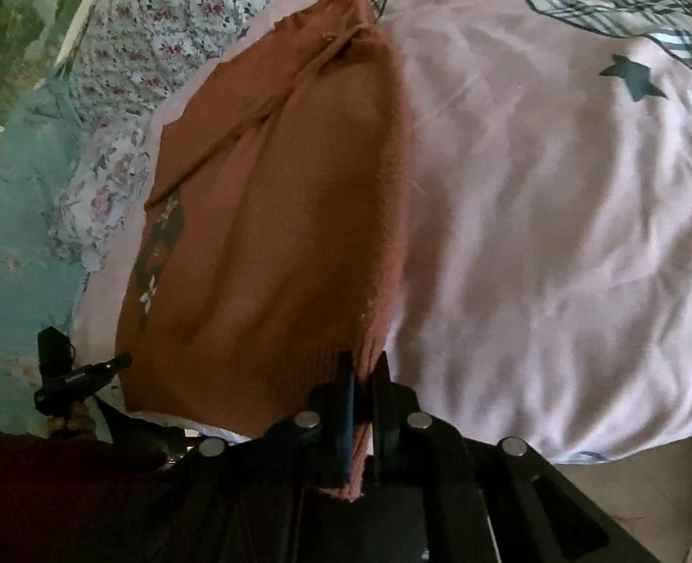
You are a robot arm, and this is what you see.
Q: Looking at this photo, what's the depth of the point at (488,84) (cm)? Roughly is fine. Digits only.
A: 14
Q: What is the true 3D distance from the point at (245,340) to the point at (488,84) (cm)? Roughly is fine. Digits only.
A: 23
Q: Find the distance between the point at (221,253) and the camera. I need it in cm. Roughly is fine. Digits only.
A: 27
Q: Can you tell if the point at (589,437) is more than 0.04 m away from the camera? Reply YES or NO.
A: YES.
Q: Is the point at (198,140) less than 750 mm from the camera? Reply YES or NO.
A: YES.
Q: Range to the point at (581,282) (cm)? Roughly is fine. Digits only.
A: 9
